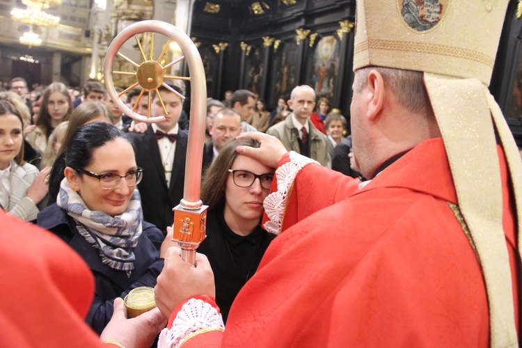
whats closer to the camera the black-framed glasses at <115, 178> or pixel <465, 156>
pixel <465, 156>
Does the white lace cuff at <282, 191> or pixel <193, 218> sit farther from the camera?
the white lace cuff at <282, 191>
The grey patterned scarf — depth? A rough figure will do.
1.3 m
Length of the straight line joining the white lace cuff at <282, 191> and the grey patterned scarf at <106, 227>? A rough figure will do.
0.4 m
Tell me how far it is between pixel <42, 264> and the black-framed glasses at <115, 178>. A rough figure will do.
0.7 m
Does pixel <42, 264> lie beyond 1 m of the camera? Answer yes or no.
no
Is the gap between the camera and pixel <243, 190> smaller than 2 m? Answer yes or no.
yes
